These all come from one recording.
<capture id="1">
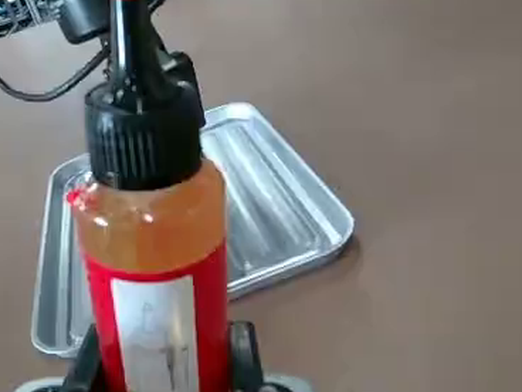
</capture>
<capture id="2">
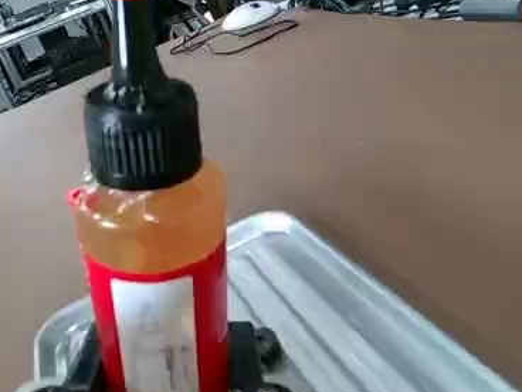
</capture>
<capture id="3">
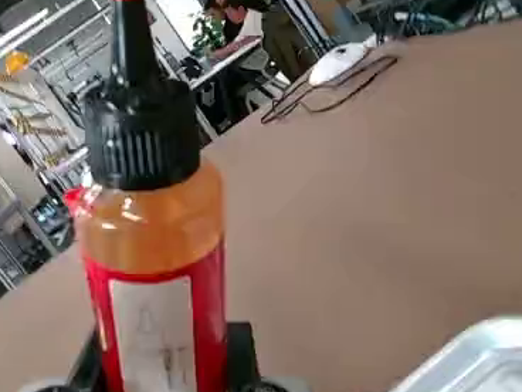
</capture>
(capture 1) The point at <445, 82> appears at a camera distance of 48.4 cm.
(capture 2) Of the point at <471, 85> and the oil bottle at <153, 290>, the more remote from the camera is the point at <471, 85>.
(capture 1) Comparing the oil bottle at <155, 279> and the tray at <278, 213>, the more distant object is the tray.
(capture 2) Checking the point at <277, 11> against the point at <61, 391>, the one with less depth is the point at <61, 391>.
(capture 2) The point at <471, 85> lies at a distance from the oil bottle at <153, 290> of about 50.5 cm.
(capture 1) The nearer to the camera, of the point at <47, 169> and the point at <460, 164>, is the point at <460, 164>.
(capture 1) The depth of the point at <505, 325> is 26.2 cm.
